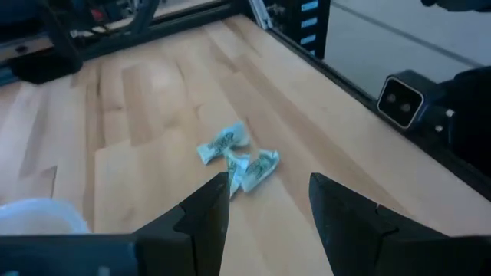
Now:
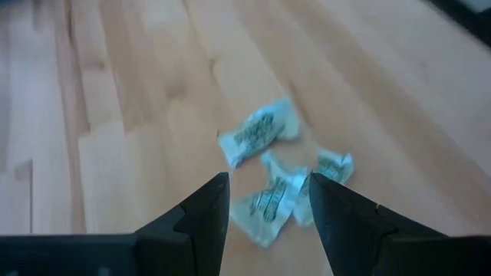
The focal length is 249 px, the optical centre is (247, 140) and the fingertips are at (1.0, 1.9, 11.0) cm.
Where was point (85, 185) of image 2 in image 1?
[97, 179]
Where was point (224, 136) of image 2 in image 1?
[200, 145]
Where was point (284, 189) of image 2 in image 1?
[235, 169]
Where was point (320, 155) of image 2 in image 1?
[260, 153]
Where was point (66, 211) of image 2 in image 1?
[80, 195]
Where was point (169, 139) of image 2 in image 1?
[163, 150]
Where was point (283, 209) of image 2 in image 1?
[234, 182]
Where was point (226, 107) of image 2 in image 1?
[204, 131]
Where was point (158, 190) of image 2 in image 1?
[152, 181]
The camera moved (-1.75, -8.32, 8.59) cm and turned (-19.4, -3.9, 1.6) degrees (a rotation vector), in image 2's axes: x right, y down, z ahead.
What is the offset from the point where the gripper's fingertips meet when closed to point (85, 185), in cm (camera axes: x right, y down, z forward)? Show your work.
Same point in image 1: (97, 179)
Lens distortion: small
Without the rotation = (97, 179) rotated by (19.4, 3.9, -1.6) degrees = (119, 98)
Parallax in y = 98 - 185 = -87 px
Pixels from centre = 98 - 140 = -42 px
Depth = (focal length × move down - pixels from centre × move ahead) / parallax = (249 × (-8.32) - (-42) × 8.59) / (-87) = (-2071.68 - (-360.78)) / (-87) = -1710.9 / (-87) = 19.7 cm
Right of the camera ≈ -13.0 cm
Down from the camera ≈ 3.7 cm
Offset = (right, down, depth) - fingertips = (-13.0, 3.7, 19.7) - (1.0, 1.9, 11.0) = (-14.0, 1.8, 8.7) cm
Between the fingers? no
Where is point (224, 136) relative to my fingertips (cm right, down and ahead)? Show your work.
Same point in image 1: (200, 145)
Lens distortion: small
Without the rotation = (200, 145) rotated by (19.4, 3.9, -1.6) degrees = (215, 59)
Parallax in y = 59 - 136 = -77 px
Pixels from centre = 59 - 140 = -81 px
Depth = (focal length × move down - pixels from centre × move ahead) / parallax = (249 × (-8.32) - (-81) × 8.59) / (-77) = (-2071.68 - (-695.79)) / (-77) = -1375.89 / (-77) = 17.9 cm
Right of the camera = (x - centre x) × depth / focal length = (224 - 247) × 17.9 / 249 = -1.7 cm
Down from the camera = (y - centre y) × depth / focal length = (136 - 140) × 17.9 / 249 = -0.3 cm
Offset = (right, down, depth) - fingertips = (-1.7, -0.3, 17.9) - (1.0, 1.9, 11.0) = (-2.7, -2.2, 6.9) cm
Between the fingers? no
